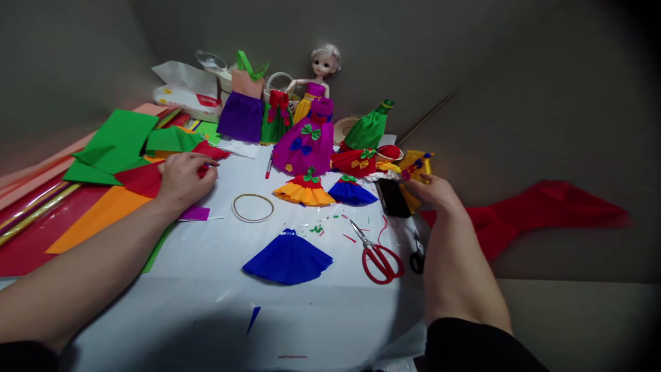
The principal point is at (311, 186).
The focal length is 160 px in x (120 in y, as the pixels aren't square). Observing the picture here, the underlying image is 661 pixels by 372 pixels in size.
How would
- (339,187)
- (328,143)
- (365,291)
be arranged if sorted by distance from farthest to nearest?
(339,187) > (328,143) > (365,291)

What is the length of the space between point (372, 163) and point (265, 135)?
0.331 metres

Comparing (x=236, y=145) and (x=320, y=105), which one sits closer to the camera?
(x=320, y=105)

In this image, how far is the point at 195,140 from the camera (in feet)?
1.292

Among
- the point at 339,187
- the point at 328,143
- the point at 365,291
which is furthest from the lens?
the point at 339,187

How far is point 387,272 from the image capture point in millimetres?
329

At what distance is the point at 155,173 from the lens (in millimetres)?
304

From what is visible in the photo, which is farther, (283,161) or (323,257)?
(283,161)

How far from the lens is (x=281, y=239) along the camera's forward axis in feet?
0.977

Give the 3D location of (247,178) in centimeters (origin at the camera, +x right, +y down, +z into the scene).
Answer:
(-15.6, -2.6, 39.4)

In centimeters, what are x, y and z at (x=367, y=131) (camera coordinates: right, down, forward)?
(15.0, -19.6, 43.0)

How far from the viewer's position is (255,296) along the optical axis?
251 mm

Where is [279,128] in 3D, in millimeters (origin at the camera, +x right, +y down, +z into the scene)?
(-92, -221, 466)

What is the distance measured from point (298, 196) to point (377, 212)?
230 mm

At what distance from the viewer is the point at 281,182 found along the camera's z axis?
1.360 feet

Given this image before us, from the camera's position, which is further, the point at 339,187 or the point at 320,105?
the point at 339,187

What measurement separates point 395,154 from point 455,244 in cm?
38.0

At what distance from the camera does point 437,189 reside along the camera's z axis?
331 millimetres

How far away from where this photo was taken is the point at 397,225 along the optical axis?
42.6cm

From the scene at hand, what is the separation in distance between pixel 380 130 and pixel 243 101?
366mm

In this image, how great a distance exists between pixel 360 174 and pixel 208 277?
0.464m

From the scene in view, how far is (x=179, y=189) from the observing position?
0.859ft

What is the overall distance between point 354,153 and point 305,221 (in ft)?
0.908
